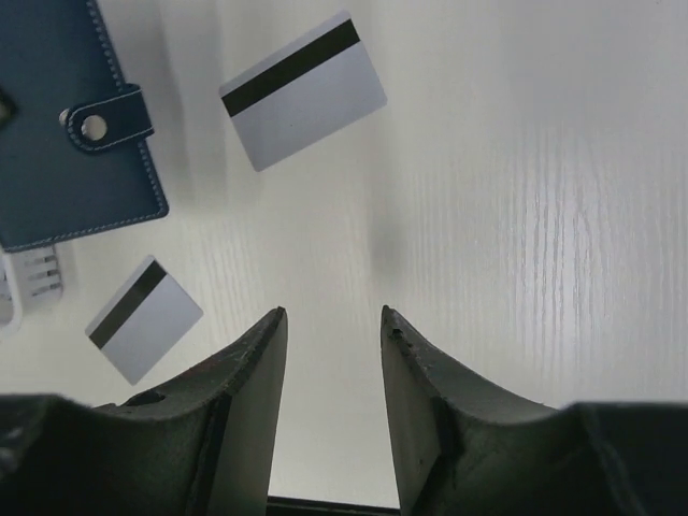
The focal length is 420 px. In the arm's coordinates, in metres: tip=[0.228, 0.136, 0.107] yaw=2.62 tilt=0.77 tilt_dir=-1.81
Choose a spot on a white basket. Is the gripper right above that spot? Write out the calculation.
White basket: at (29, 273)
Where the gripper would land: (378, 273)
Gap right in the picture ~ -0.220 m
Gap up in the picture ~ -0.006 m
Picture right, in the arm's axes = (cos(yaw), sin(yaw)) = (cos(2.62), sin(2.62)) = (-0.867, 0.498)
Picture up, in the arm's axes = (-sin(yaw), cos(yaw)) = (-0.498, -0.867)
Move = gap right * picture right + gap up * picture up = -0.220 * (-0.867, 0.498) + (-0.006) * (-0.498, -0.867) = (0.194, -0.104) m
New position = tip + move = (0.228, 0.136) + (0.194, -0.104) = (0.422, 0.032) m
Distance to move = sqrt(0.194**2 + (-0.104)**2) = 0.220 m
Lined up (within 0.02 m)? 0.220 >= 0.02, so no
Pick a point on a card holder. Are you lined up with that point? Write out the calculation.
Card holder: at (77, 171)
Where the gripper would land: (378, 273)
Gap right in the picture ~ -0.122 m
Gap up in the picture ~ 0.053 m
Picture right, in the arm's axes = (cos(yaw), sin(yaw)) = (cos(2.62), sin(2.62)) = (-0.867, 0.498)
Picture up, in the arm's axes = (-sin(yaw), cos(yaw)) = (-0.498, -0.867)
Move = gap right * picture right + gap up * picture up = -0.122 * (-0.867, 0.498) + 0.053 * (-0.498, -0.867) = (0.079, -0.107) m
New position = tip + move = (0.228, 0.136) + (0.079, -0.107) = (0.307, 0.029) m
Distance to move = sqrt(0.079**2 + (-0.107)**2) = 0.133 m
Lined up (within 0.02 m)? 0.133 >= 0.02, so no
